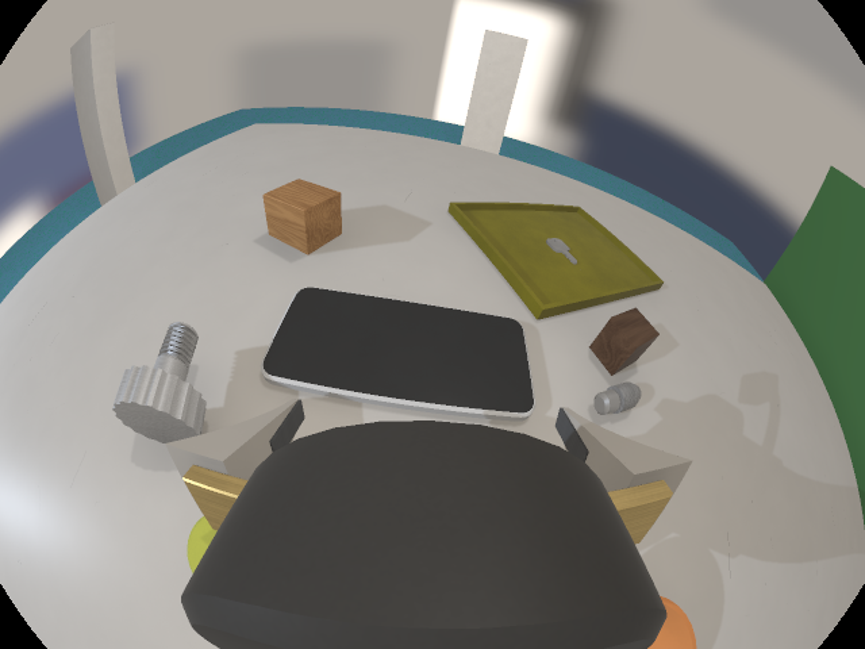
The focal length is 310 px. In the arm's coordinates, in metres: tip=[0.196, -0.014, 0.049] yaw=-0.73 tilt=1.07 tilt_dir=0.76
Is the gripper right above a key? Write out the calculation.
Key: pixel (561, 248)
Going straight down, the gripper lands at: (414, 462)
Gap right in the picture ≈ 0.136 m
Gap up in the picture ≈ 0.213 m
Picture right, in the arm's axes = (cos(yaw), sin(yaw)) = (cos(-0.73), sin(-0.73)) = (0.745, -0.667)
Picture up, in the arm's axes = (-sin(yaw), cos(yaw)) = (0.667, 0.745)
Move = gap right * picture right + gap up * picture up = 0.136 * (0.745, -0.667) + 0.213 * (0.667, 0.745) = (0.243, 0.068) m
Goal = tip + move = (0.196, -0.014) + (0.243, 0.068) = (0.439, 0.054) m
Length of the move = sqrt(0.243^2 + 0.068^2) = 0.252 m
Lined up (within 0.02 m)? 0.252 >= 0.02, so no
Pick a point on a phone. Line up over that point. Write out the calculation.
Phone: pixel (402, 356)
Going straight down, the gripper lands at: (414, 462)
Gap right in the picture ≈ -0.011 m
Gap up in the picture ≈ 0.057 m
Picture right, in the arm's axes = (cos(yaw), sin(yaw)) = (cos(-0.73), sin(-0.73)) = (0.745, -0.667)
Picture up, in the arm's axes = (-sin(yaw), cos(yaw)) = (0.667, 0.745)
Move = gap right * picture right + gap up * picture up = -0.011 * (0.745, -0.667) + 0.057 * (0.667, 0.745) = (0.030, 0.050) m
Goal = tip + move = (0.196, -0.014) + (0.030, 0.050) = (0.226, 0.036) m
Length of the move = sqrt(0.030^2 + 0.050^2) = 0.058 m
Lined up before moving (within 0.02 m)? 0.058 >= 0.02, so no
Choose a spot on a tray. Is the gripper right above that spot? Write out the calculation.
Tray: pixel (552, 267)
Going straight down, the gripper lands at: (414, 462)
Gap right in the picture ≈ 0.115 m
Gap up in the picture ≈ 0.178 m
Picture right, in the arm's axes = (cos(yaw), sin(yaw)) = (cos(-0.73), sin(-0.73)) = (0.745, -0.667)
Picture up, in the arm's axes = (-sin(yaw), cos(yaw)) = (0.667, 0.745)
Move = gap right * picture right + gap up * picture up = 0.115 * (0.745, -0.667) + 0.178 * (0.667, 0.745) = (0.204, 0.056) m
Goal = tip + move = (0.196, -0.014) + (0.204, 0.056) = (0.400, 0.042) m
Length of the move = sqrt(0.204^2 + 0.056^2) = 0.212 m
Lined up (within 0.02 m)? 0.212 >= 0.02, so no
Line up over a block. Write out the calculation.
Block: pixel (623, 340)
Going straight down, the gripper lands at: (414, 462)
Gap right in the picture ≈ 0.131 m
Gap up in the picture ≈ 0.072 m
Picture right, in the arm's axes = (cos(yaw), sin(yaw)) = (cos(-0.73), sin(-0.73)) = (0.745, -0.667)
Picture up, in the arm's axes = (-sin(yaw), cos(yaw)) = (0.667, 0.745)
Move = gap right * picture right + gap up * picture up = 0.131 * (0.745, -0.667) + 0.072 * (0.667, 0.745) = (0.146, -0.034) m
Goal = tip + move = (0.196, -0.014) + (0.146, -0.034) = (0.342, -0.048) m
Length of the move = sqrt(0.146^2 + (-0.034)^2) = 0.150 m
Lined up before moving (within 0.02 m)? 0.150 >= 0.02, so no
